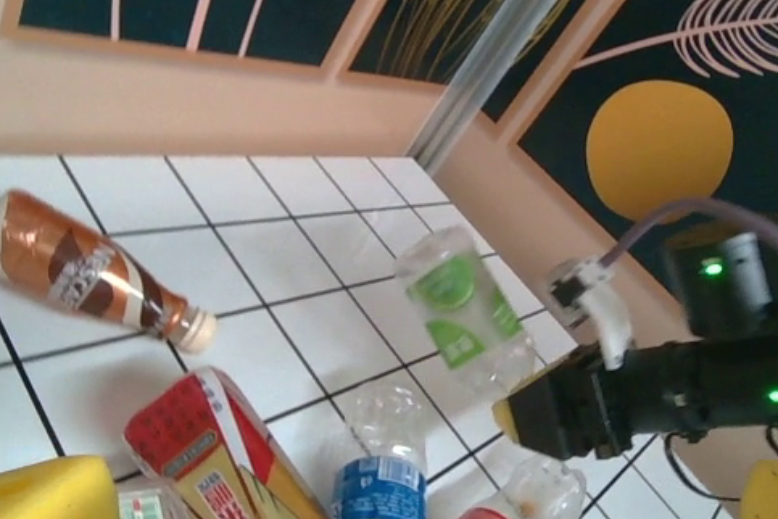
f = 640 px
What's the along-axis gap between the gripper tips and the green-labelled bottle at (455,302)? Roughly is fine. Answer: 34 cm
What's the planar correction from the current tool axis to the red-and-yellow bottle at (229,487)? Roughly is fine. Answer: left: 11 cm / down: 20 cm
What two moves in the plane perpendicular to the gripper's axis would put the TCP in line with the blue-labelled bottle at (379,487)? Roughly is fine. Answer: left: 3 cm / down: 24 cm
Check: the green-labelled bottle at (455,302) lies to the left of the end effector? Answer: no
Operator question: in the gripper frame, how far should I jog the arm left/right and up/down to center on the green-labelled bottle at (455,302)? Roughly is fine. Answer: right: 2 cm / down: 17 cm
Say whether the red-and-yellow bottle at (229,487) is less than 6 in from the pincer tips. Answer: no
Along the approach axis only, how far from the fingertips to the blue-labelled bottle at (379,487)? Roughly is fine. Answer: 23 cm
